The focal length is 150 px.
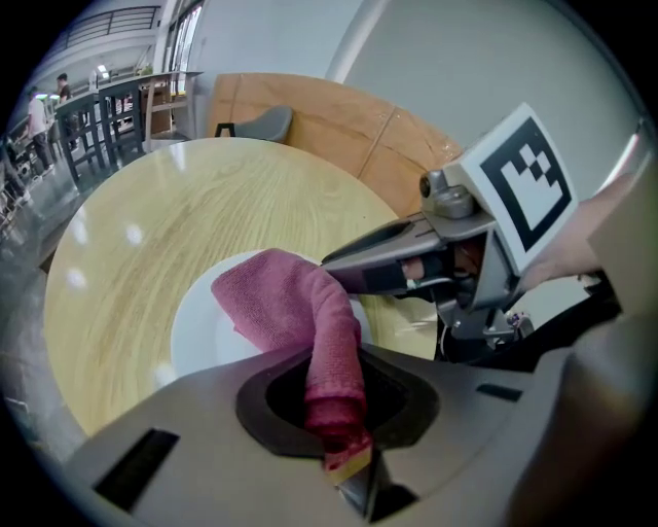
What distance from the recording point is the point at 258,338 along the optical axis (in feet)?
0.332

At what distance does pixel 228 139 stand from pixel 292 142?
71.3 cm

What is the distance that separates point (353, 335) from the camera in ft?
0.308

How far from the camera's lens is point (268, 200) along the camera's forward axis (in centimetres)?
20.2

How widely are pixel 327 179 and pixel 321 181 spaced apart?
0.080 feet

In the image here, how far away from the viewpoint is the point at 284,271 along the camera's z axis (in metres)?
0.125

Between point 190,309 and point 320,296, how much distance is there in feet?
0.327

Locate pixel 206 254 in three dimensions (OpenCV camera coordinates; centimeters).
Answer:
(-12.1, -0.8, 12.7)

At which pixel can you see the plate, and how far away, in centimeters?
[200, 324], 9.0 centimeters

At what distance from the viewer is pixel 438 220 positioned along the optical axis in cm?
8.9

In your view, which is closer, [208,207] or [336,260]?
[336,260]

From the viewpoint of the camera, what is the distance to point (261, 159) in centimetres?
26.8

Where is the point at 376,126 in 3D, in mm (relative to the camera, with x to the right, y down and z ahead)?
(228, -670, 591)

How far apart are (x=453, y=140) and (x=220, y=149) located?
878mm

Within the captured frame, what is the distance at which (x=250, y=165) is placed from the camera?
0.790ft

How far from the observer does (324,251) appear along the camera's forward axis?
0.185m

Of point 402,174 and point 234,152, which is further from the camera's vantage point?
point 402,174

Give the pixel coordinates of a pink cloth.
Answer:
(298, 309)

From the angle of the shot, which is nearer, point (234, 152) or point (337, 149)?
point (234, 152)
